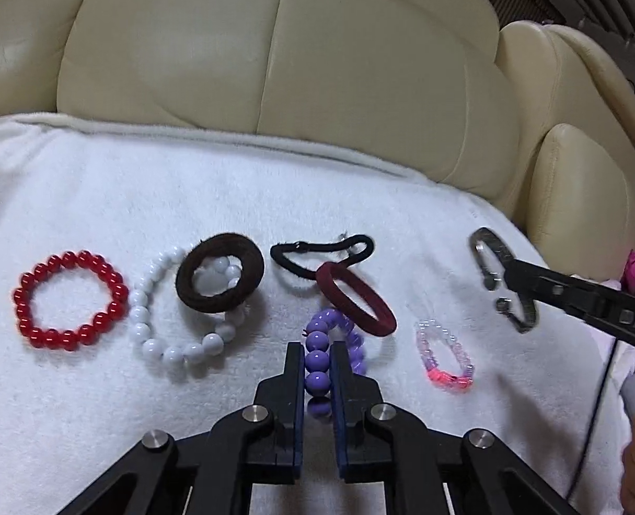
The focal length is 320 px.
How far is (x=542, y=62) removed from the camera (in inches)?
17.02

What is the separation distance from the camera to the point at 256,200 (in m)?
0.229

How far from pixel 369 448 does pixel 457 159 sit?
416mm

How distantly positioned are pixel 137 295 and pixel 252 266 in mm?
59

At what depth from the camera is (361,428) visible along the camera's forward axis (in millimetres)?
74

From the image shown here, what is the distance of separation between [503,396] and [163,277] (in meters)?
0.223

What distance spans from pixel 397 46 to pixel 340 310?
0.334m

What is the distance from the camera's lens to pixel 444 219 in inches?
12.45

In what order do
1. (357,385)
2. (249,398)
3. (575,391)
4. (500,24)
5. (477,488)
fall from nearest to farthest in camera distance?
(477,488), (357,385), (249,398), (575,391), (500,24)

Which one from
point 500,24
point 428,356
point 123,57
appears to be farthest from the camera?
point 500,24

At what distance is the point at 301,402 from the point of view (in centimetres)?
8.5

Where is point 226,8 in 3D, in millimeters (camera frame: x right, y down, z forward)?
(-91, -257, 246)

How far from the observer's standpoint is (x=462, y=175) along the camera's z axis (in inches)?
16.32

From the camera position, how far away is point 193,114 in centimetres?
27.2

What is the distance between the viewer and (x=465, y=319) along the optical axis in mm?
217

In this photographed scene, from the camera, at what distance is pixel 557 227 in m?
0.440

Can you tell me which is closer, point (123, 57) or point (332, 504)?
point (332, 504)

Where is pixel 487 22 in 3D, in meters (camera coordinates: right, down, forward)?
(0.361, -0.502, 0.470)

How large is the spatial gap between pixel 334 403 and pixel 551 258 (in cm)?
54.6

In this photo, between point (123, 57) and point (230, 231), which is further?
point (123, 57)

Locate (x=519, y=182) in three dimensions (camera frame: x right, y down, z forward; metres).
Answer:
(0.391, -0.147, 0.521)

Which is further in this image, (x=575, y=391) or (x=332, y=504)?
(x=575, y=391)

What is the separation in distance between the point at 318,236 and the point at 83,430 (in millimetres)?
182
